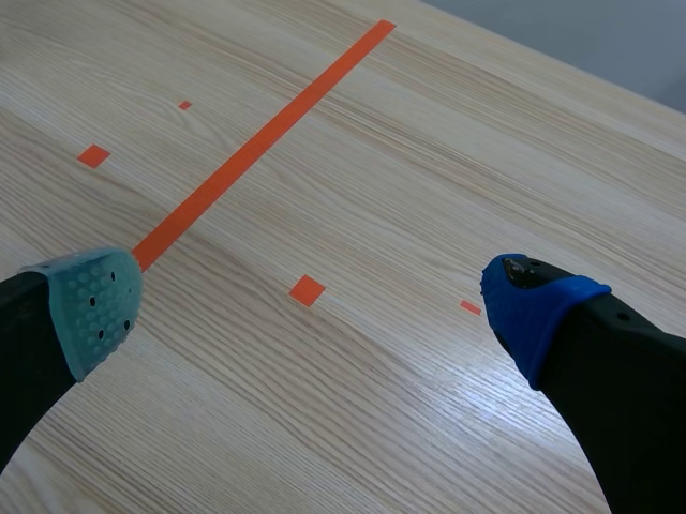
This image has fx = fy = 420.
### How far back from the lens is point (153, 456)?
Approximately 25.1 centimeters.

### Estimate how far point (513, 320) lies from point (104, 89) in the physical scene.
Approximately 42.7 centimeters.

### I'm trying to figure out if point (104, 89) or point (230, 411) is closer to the camera. Which?
Point (230, 411).

